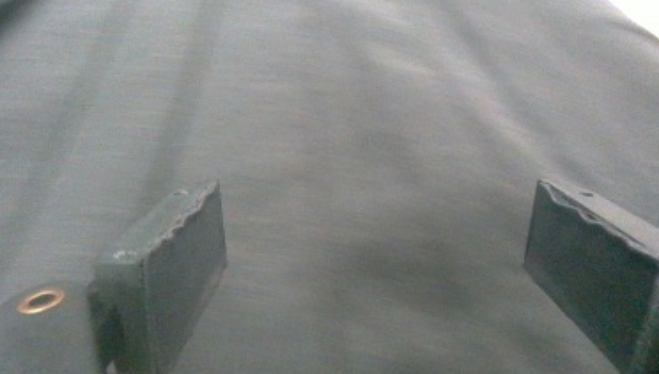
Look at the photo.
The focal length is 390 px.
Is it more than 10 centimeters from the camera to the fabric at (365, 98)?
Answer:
yes
